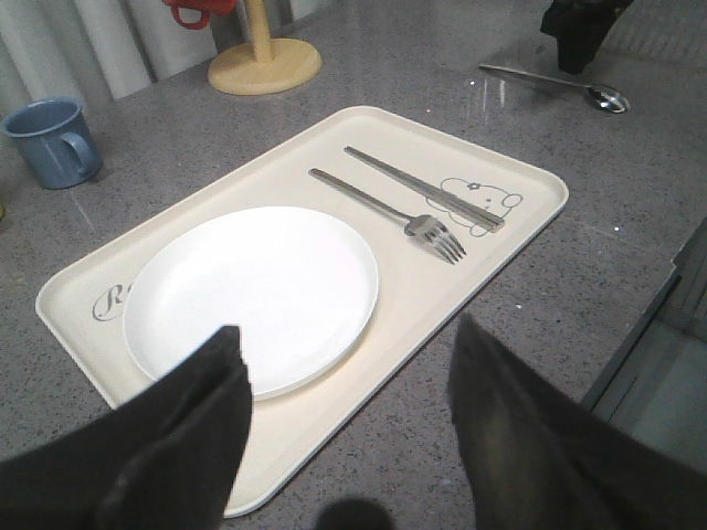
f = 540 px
| the surface at (106, 272) depth from viewpoint (cm) | 45.1 |
| depth reading for the surface at (35, 474) (cm) | 6.4 |
| the surface at (182, 396) camera range (cm) | 8.3 |
| larger camera distance the surface at (108, 172) or the surface at (250, 235) | surface at (108, 172) |
| point-to-point distance the surface at (106, 272)–the surface at (645, 298) (cm) | 41.2 |
| camera-to-surface at (645, 298) distance (cm) | 37.4 |
